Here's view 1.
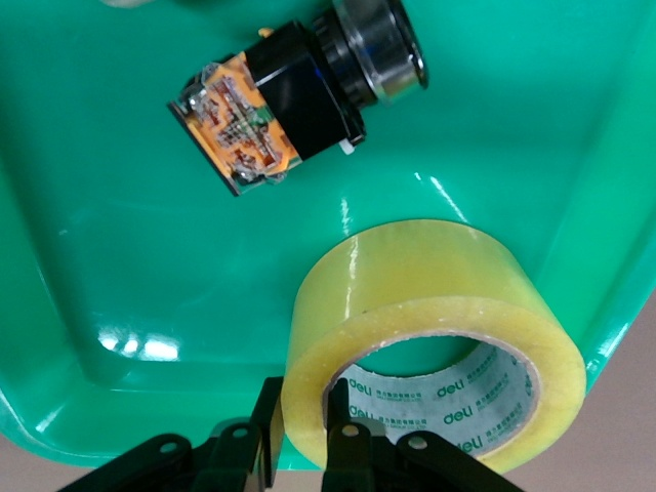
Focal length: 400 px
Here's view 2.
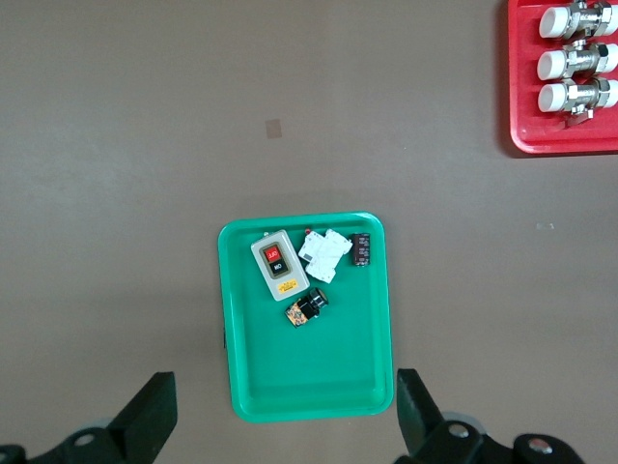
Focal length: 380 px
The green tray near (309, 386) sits sixty-three centimetres from the camera.
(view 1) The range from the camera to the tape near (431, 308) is twelve centimetres.
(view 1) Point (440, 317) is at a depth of twelve centimetres.
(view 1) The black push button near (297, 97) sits ten centimetres from the camera.
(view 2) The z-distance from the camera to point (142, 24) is fifty-nine centimetres.
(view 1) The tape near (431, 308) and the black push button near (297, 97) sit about seven centimetres from each other.
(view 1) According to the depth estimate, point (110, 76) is thirteen centimetres from the camera.
